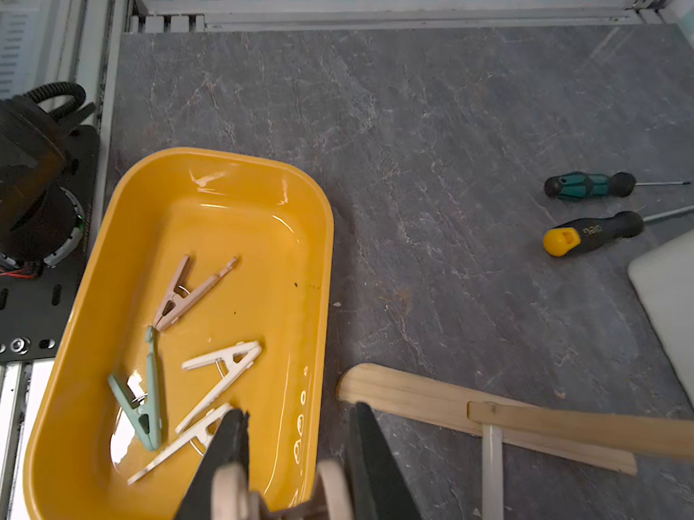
The lateral move that lines the hand up with the yellow rounded-rectangular plastic tray @ (322,254) is 0.022 meters to the right.
Ignoring sideways offset, the yellow rounded-rectangular plastic tray @ (322,254) is ahead of the fingertips along the gripper's axis by 0.182 meters.
Measured from the fingertips, the pale pink plastic clothes peg @ (272,515) is 0.017 meters away.
